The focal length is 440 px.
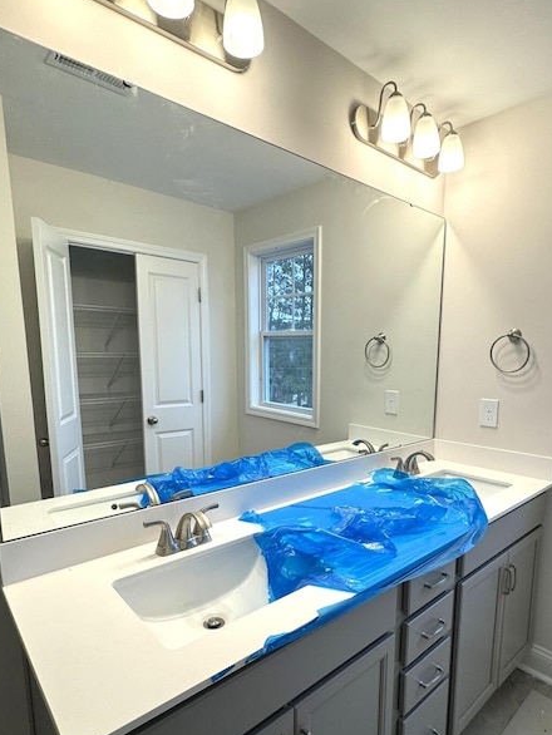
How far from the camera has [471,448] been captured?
2051 mm

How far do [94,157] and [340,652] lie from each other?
1.35 meters

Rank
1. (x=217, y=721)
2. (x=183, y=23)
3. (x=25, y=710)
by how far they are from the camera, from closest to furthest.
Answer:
(x=217, y=721) → (x=25, y=710) → (x=183, y=23)

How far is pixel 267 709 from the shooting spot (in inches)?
31.3

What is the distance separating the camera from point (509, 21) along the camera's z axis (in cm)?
150

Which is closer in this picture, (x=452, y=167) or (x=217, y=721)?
(x=217, y=721)

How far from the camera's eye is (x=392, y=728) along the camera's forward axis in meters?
1.12

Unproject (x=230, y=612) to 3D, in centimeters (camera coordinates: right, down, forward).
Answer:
(-12, 68, 116)

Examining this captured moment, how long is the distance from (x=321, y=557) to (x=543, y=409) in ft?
4.21

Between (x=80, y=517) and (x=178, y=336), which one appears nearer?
(x=80, y=517)

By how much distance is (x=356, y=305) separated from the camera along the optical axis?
190 centimetres

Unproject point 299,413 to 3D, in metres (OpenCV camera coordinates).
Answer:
(0.10, 0.19, 1.72)

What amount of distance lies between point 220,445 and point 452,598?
2.95ft

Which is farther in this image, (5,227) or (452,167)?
(452,167)

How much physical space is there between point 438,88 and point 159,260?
1.36m

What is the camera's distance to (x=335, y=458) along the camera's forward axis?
1802 mm

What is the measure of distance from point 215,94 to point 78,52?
37 centimetres

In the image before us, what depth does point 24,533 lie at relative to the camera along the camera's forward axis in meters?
1.06

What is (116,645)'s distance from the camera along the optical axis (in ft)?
2.56

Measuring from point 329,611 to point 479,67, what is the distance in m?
1.92

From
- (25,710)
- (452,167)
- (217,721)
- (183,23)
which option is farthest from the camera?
(452,167)

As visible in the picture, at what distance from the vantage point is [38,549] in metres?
1.07

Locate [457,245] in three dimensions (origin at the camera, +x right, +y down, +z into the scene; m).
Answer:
(0.86, -0.56, 2.13)
